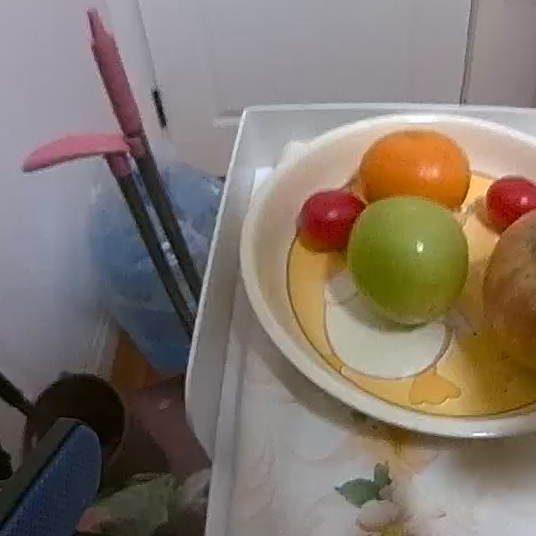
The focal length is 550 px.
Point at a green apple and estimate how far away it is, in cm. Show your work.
Pixel: (409, 255)
Endpoints: (407, 196), (407, 324)
Apparent span = 324 - 196 = 128 px
Real span ≈ 5.4 cm
Depth = focal length × real span / apparent span = 550 × 5.4 / 128 = 23.2 cm
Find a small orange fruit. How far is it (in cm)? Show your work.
Pixel: (423, 163)
Endpoints: (360, 163), (470, 172)
Apparent span = √((470 - 360)² + (172 - 163)²) = 110 px
Real span ≈ 5.6 cm
Depth = focal length × real span / apparent span = 550 × 5.6 / 110 = 28.0 cm
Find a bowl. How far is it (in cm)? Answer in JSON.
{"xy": [296, 291], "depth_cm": 26.0}
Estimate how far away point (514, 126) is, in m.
0.312
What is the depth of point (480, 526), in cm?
19.1
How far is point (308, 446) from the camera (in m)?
0.213
